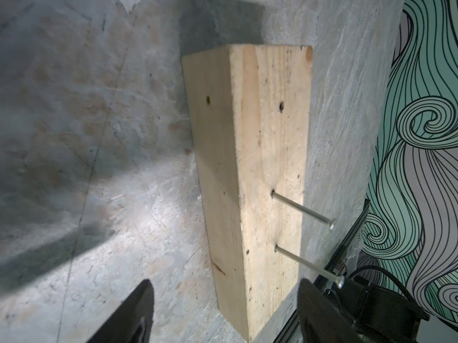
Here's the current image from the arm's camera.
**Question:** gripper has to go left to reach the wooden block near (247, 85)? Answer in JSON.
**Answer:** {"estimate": false}

